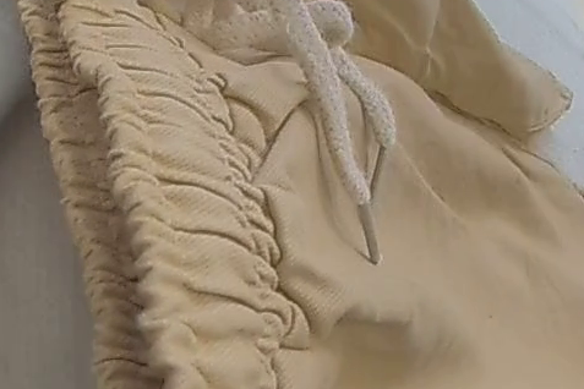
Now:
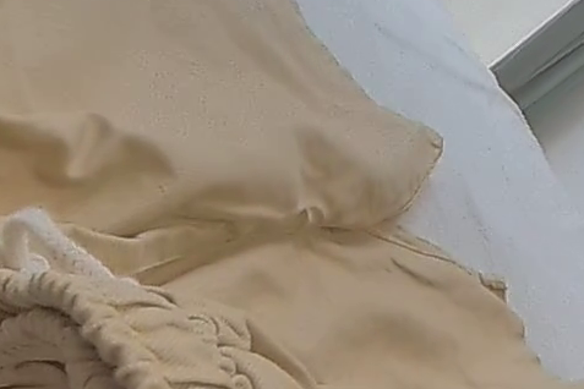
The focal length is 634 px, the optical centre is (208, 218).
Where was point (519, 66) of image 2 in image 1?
out of view
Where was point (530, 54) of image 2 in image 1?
out of view
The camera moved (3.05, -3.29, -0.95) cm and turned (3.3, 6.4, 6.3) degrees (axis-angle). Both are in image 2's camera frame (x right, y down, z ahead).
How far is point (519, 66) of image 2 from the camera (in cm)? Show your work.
Match in image 1: out of view, so can't triangulate
Depth by eye ~ 196.6 cm
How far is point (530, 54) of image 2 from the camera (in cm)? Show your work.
Match in image 1: out of view, so can't triangulate
Depth by eye ~ 193.0 cm
